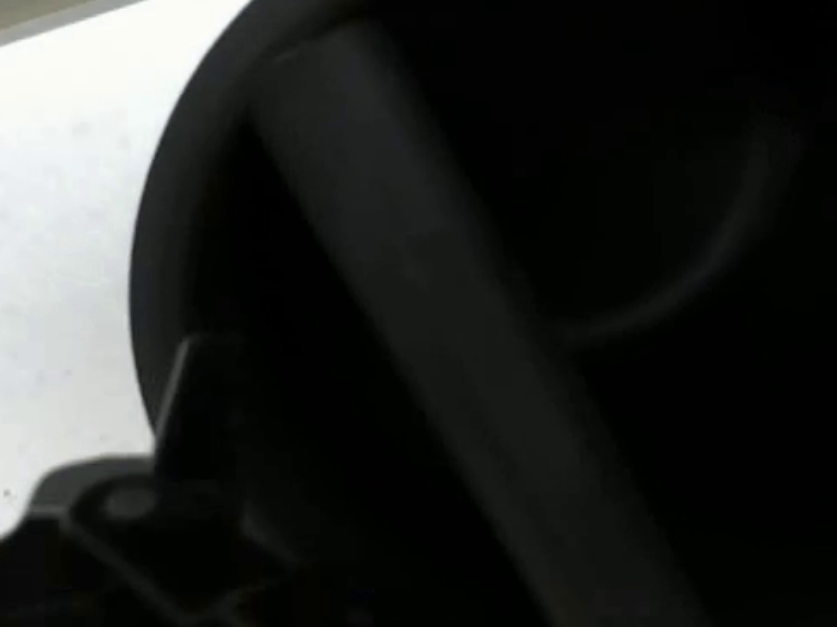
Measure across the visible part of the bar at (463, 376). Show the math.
Real size ≈ 2.4 cm
Opposite edges: (417, 404), (542, 331)
Size in the image = √((542 − 417)² + (404 − 331)²) = 145 px
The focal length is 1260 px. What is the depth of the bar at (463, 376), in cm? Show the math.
Depth = focal length × real size / size in the image = 1260 × 2.4 / 145 = 20.9 cm
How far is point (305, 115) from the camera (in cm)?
19.3
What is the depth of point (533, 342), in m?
0.21
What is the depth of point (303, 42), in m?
0.19
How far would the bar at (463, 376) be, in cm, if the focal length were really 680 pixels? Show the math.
Depth = focal length × real size / size in the image = 680 × 2.4 / 145 = 11.3 cm
